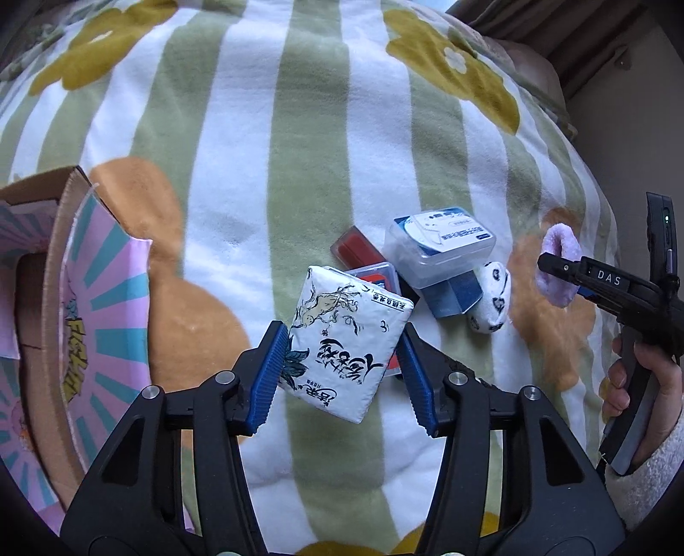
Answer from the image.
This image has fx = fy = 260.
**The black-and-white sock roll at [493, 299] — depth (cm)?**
20.7 cm

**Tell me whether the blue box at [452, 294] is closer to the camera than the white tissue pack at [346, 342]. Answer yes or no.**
No

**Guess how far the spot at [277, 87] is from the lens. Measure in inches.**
8.2 in

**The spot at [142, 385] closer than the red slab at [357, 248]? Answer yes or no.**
Yes

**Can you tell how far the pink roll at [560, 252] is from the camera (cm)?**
19.4 cm

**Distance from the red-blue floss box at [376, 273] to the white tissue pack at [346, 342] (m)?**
0.076 m

